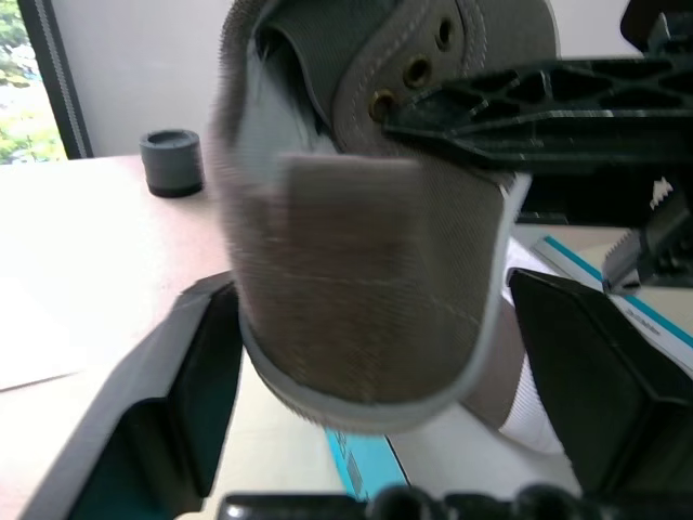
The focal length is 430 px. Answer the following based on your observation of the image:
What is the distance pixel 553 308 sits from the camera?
8.7 cm

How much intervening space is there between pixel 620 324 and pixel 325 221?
0.174 feet

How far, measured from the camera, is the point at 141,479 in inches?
2.46

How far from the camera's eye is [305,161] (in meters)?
0.071

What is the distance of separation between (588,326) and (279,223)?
5.6 centimetres

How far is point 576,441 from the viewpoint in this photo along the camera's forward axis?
7.7cm

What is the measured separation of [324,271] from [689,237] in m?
0.095

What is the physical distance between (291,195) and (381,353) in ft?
0.106

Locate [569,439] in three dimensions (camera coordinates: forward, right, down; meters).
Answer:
(0.080, 0.042, 0.034)

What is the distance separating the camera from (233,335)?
0.084 m

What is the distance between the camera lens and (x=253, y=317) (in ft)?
0.258

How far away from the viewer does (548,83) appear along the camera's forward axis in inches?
3.69

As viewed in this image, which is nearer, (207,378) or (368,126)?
(207,378)

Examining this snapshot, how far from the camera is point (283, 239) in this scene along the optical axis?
0.234ft

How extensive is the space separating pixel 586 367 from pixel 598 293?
1.5 cm

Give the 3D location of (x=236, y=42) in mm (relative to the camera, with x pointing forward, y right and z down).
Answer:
(84, -22, -44)

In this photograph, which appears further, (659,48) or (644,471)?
(659,48)

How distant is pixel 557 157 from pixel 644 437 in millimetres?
52

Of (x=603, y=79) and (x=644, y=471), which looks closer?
(x=644, y=471)

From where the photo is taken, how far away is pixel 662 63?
92mm

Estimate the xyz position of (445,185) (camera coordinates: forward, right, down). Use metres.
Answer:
(0.088, 0.020, -0.016)
